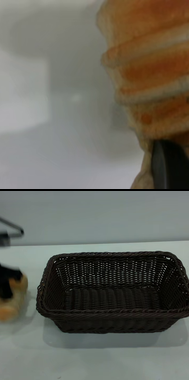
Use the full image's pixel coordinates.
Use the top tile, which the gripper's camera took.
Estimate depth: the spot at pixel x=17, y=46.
15.6 cm.
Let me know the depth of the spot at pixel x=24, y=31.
15.5 cm.
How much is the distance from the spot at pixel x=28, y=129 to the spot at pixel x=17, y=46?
5.7 cm.
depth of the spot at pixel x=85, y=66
16.7 cm.
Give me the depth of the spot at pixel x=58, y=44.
16.0 cm.
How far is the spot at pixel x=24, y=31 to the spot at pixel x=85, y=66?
4.6 cm.
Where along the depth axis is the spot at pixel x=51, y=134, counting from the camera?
17.3 cm.
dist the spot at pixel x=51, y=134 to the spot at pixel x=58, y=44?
6.4 cm.
